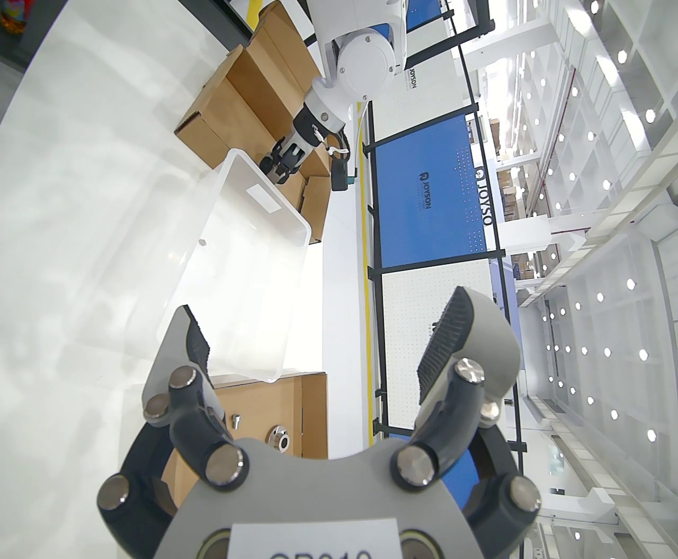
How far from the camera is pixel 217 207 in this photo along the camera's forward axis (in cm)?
41.8

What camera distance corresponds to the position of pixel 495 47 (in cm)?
281.2

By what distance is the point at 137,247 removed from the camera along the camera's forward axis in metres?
0.310

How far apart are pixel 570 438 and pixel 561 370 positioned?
129.2cm

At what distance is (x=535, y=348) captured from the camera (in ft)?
14.655

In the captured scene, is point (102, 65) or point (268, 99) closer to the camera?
point (102, 65)

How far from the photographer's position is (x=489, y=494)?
0.063m

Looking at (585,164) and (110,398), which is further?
(585,164)

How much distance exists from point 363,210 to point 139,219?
2.015 meters

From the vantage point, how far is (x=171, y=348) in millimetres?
92

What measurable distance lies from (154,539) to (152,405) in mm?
34

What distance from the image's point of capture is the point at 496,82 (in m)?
3.924

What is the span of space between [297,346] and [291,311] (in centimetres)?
17.1

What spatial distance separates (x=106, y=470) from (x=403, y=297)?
1949 millimetres

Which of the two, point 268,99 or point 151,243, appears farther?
point 268,99

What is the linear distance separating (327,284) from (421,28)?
269.2 cm

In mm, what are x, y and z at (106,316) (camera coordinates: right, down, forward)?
(-255, 44, 274)

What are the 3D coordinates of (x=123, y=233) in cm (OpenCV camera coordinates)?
(-25.5, -5.2, 29.7)

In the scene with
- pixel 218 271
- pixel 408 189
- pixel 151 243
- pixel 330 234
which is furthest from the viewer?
pixel 408 189

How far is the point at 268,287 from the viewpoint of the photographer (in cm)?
49.2

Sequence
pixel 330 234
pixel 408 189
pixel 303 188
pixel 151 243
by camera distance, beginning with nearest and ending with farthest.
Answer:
1. pixel 151 243
2. pixel 303 188
3. pixel 330 234
4. pixel 408 189

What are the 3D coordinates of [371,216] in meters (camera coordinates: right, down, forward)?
(0.337, -0.540, 2.297)

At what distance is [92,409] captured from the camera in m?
0.252
